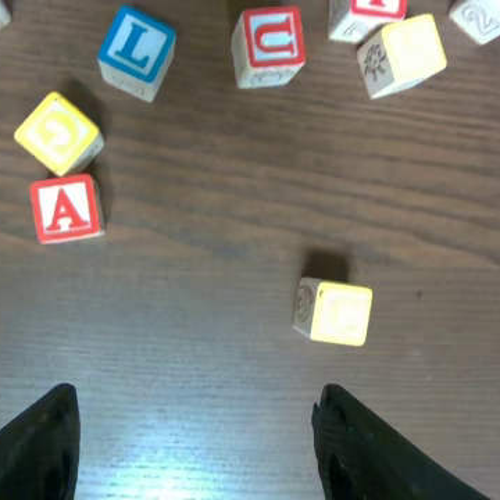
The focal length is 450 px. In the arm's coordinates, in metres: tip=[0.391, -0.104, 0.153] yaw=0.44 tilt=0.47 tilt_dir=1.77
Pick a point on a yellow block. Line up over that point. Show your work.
Yellow block: pixel (56, 134)
Where the gripper would land: (156, 309)
Error right in the picture ≈ -0.050 m
Error up in the picture ≈ 0.089 m
Picture right, in the arm's axes = (cos(yaw), sin(yaw)) = (cos(0.44), sin(0.44)) = (0.905, 0.426)
Picture up, in the arm's axes = (-sin(yaw), cos(yaw)) = (-0.426, 0.905)
Move = error right × picture right + error up × picture up = -0.050 × (0.905, 0.426) + 0.089 × (-0.426, 0.905) = (-0.083, 0.059) m
New position = tip + move = (0.391, -0.104) + (-0.083, 0.059) = (0.308, -0.045) m
Distance to move = √((-0.083)² + 0.059²) = 0.102 m
Already lined up (within 0.02 m)? 0.102 ≥ 0.02, so no
